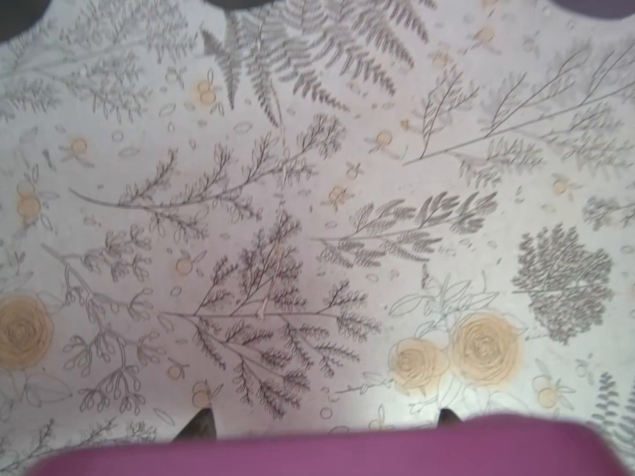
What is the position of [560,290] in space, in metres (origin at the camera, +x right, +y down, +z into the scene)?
(0.141, 0.029, 0.165)

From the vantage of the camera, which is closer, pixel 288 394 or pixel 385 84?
pixel 288 394

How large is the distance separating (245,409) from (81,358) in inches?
3.74

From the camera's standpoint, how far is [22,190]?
0.176m

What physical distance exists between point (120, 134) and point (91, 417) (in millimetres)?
149

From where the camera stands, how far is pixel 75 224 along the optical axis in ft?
0.569

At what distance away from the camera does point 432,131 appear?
0.177 meters

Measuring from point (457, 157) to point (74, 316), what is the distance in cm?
23.5

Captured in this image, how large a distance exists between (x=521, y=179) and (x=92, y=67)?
26.1 cm

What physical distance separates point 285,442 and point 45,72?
235 mm

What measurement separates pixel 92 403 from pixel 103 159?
12.8 cm

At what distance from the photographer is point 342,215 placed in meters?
0.171

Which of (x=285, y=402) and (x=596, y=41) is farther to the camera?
(x=596, y=41)

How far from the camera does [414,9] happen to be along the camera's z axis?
0.612 feet

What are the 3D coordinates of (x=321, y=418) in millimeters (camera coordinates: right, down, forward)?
(3, 93, 158)

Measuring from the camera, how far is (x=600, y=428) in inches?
6.15

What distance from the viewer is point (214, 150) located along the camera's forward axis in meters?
0.177

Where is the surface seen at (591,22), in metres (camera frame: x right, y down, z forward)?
(0.170, -0.124, 0.184)

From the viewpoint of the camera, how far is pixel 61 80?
0.603 feet

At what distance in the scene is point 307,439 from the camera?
0.068 meters

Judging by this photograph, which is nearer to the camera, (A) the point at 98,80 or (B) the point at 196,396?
(B) the point at 196,396
